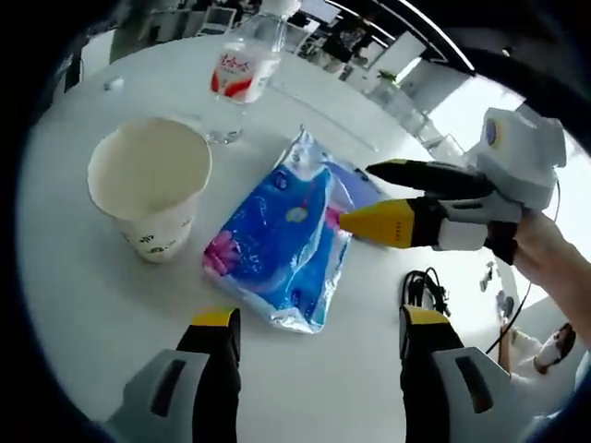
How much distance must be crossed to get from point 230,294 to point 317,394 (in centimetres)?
11.1

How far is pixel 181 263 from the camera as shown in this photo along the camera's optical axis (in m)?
0.120

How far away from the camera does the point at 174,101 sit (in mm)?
181

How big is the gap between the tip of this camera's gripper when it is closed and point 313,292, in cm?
3.1

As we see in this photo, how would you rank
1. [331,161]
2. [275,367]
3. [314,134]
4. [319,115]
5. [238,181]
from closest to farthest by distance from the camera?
[275,367] → [238,181] → [331,161] → [314,134] → [319,115]

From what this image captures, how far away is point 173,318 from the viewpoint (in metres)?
0.098

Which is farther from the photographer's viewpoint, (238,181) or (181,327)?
(238,181)

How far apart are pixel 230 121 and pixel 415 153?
0.742 metres

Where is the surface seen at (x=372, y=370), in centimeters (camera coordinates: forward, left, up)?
(15.6, -6.0, -14.7)

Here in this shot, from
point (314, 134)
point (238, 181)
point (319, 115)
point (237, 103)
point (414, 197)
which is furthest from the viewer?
point (414, 197)

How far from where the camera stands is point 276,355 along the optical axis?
0.409 feet

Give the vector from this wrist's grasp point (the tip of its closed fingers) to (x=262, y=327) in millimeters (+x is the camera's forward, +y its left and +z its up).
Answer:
(7, 37, -25)

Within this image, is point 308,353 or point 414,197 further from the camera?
point 414,197

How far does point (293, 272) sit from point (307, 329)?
0.141 feet

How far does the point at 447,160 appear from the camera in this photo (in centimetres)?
163.9

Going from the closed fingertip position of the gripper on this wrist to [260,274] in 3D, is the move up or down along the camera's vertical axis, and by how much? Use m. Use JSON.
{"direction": "up", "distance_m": 0.019}

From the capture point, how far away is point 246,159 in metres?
0.201

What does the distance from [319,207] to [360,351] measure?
0.474 ft

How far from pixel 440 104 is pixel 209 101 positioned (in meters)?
4.745

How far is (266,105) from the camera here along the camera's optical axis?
0.280 m

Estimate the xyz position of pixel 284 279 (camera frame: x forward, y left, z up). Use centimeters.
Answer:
(12.6, 2.0, -3.4)

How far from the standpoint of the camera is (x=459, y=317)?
306 mm

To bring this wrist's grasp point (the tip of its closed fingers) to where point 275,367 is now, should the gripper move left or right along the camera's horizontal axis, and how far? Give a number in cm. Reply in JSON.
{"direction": "left", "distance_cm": 2.7}

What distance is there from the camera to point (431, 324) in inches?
3.20

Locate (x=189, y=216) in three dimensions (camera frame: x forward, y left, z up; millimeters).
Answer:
(85, 63, 6)

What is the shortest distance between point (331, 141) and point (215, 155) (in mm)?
210

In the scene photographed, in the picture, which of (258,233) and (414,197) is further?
(414,197)
